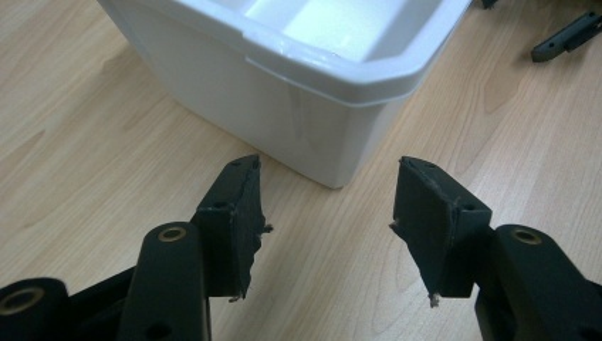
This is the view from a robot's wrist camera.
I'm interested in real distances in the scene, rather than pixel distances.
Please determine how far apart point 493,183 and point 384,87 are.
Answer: 164 millimeters
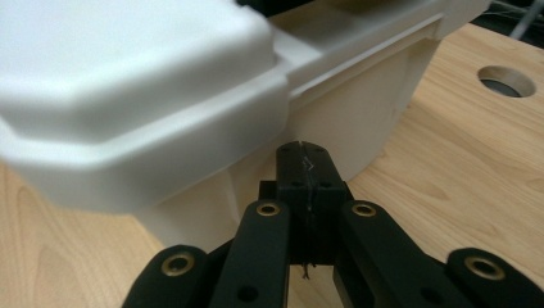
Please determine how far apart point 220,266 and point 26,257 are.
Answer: 180 millimeters
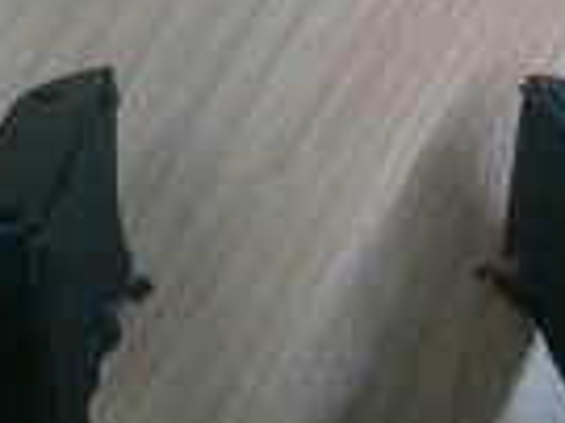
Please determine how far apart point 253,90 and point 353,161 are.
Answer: 15 millimeters
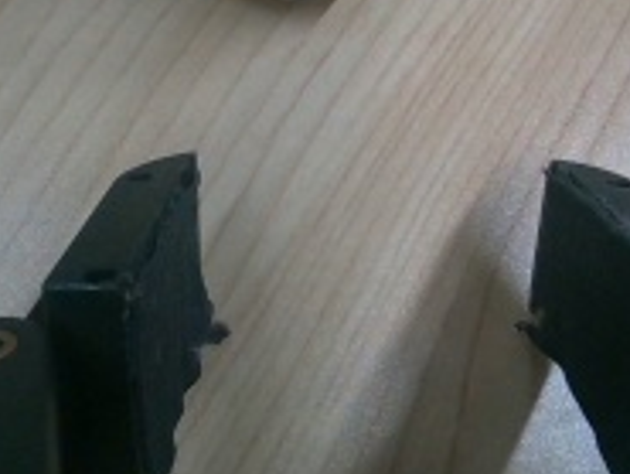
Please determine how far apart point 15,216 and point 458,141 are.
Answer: 69 millimeters
